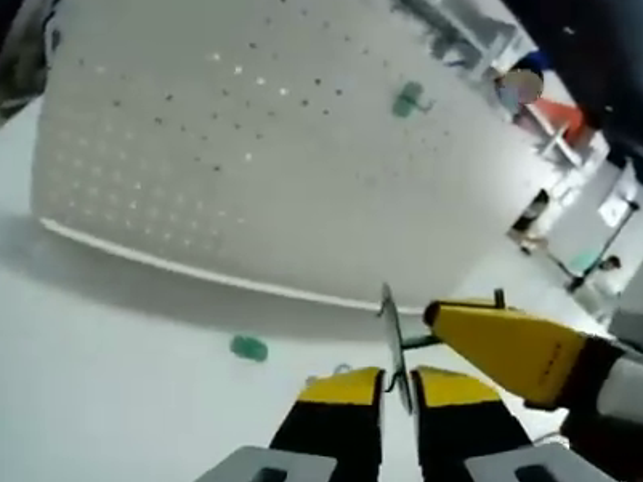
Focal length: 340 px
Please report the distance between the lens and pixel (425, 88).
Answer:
approx. 34.4 centimeters
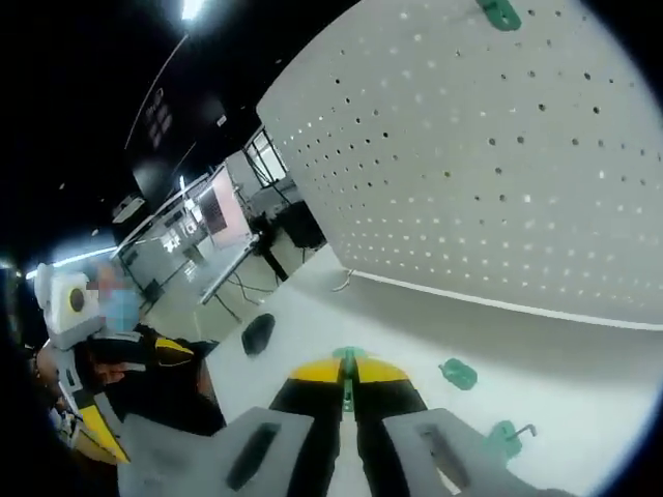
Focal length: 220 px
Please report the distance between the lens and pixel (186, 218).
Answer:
approx. 467.5 centimeters
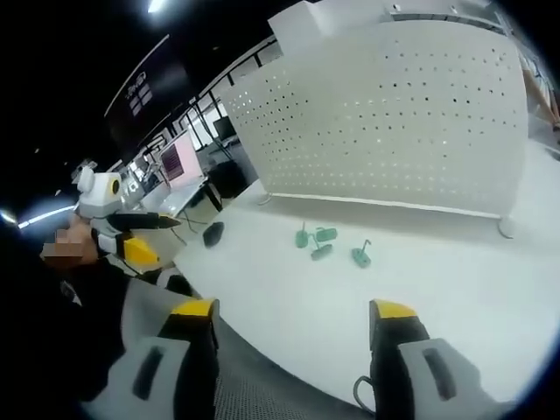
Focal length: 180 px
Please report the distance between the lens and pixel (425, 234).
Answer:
approx. 28.2 centimeters
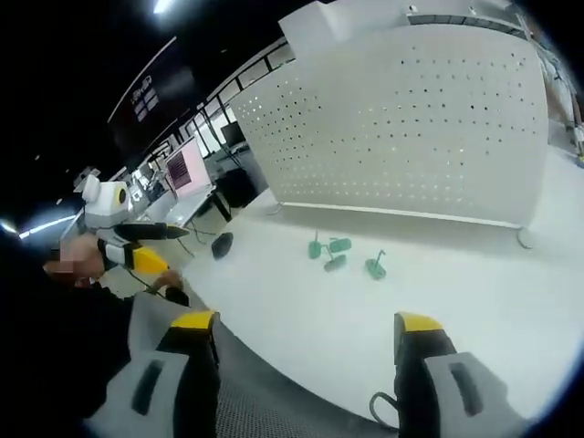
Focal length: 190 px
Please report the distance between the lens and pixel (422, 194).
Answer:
approx. 33.2 centimeters
